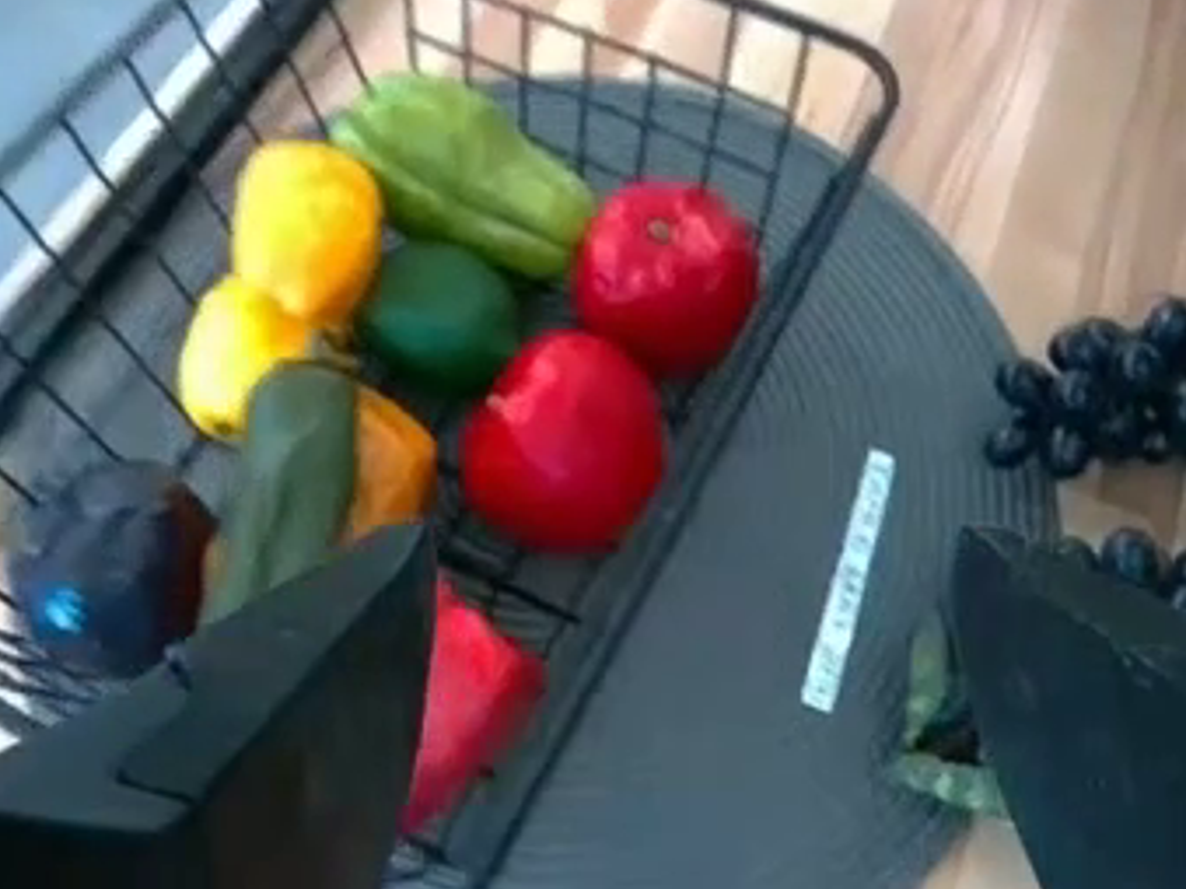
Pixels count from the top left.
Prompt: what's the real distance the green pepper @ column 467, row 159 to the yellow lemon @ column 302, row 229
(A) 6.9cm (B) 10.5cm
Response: A

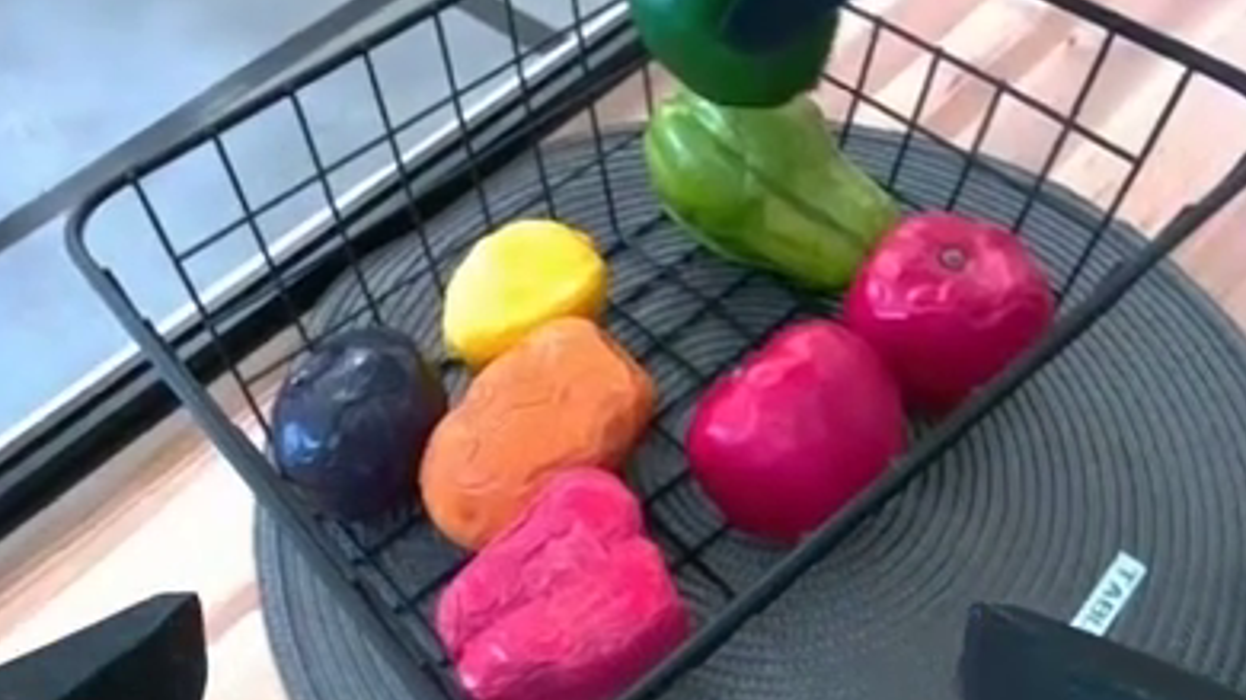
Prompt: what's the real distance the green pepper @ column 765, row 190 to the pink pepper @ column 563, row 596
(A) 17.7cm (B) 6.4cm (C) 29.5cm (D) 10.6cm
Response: A

